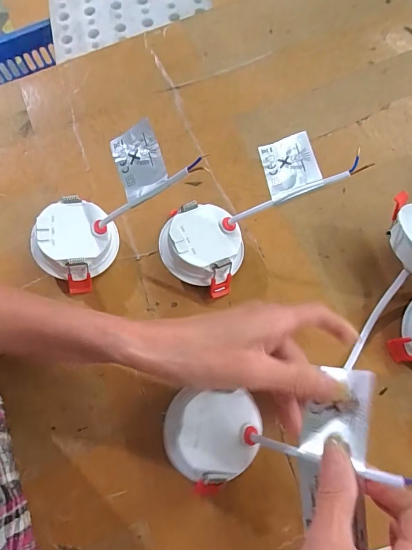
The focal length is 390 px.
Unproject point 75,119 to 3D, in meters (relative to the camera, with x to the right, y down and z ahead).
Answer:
(-0.131, -0.155, 0.387)

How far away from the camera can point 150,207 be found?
0.361 meters

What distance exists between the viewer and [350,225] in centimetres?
34.5

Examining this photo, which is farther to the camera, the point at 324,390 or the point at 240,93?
the point at 240,93

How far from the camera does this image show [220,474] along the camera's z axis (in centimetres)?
26.5

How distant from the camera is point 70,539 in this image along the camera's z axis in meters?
0.276

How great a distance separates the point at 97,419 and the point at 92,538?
80 millimetres

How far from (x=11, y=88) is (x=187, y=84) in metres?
0.188

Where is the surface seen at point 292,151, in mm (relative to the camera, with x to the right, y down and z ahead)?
(69, -98, 309)

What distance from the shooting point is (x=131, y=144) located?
0.979 feet

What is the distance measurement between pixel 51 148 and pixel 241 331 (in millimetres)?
279

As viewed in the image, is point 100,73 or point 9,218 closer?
point 9,218

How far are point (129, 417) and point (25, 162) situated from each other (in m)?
0.261

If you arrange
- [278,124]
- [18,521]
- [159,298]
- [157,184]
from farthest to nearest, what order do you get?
[278,124], [159,298], [157,184], [18,521]

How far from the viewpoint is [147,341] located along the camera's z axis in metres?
0.240

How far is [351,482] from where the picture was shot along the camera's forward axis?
21.0cm

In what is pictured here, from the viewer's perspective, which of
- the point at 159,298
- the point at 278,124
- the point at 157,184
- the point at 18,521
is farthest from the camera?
the point at 278,124

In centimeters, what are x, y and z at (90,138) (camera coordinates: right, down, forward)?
(-11.7, -13.8, 39.0)

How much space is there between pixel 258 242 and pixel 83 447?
219mm

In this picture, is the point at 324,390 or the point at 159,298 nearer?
the point at 324,390

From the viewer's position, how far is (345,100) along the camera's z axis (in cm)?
38.3

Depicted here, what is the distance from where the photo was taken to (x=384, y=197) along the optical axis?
1.155 feet

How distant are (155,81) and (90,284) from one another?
0.728 feet
